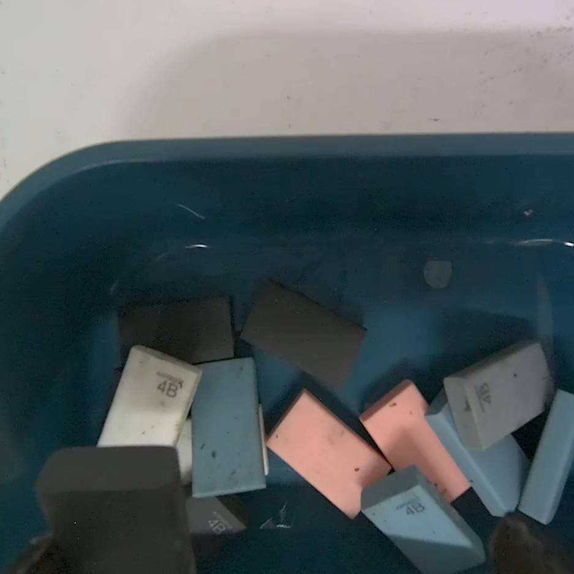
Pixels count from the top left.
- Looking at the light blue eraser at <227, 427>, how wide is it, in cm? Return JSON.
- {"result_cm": 2.6}
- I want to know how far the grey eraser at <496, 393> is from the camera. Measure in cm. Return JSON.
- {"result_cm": 14.8}
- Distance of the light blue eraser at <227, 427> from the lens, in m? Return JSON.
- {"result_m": 0.149}
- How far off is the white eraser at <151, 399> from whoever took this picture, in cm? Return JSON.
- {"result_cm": 14.2}
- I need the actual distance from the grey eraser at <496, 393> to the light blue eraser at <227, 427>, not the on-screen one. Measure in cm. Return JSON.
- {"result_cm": 9.7}
